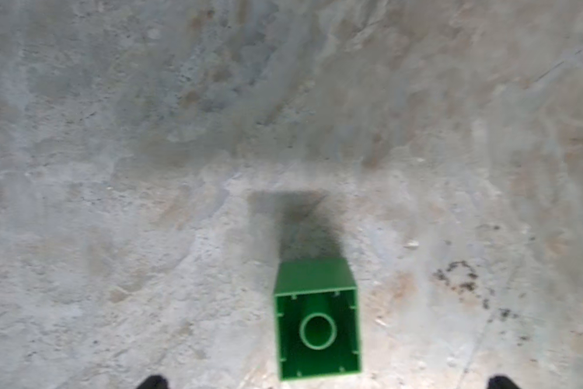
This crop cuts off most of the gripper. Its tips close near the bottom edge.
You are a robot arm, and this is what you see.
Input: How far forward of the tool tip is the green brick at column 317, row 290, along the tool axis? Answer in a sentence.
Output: Counting only the direction the gripper points, the green brick at column 317, row 290 is ahead of the jaw tips by 5 centimetres.
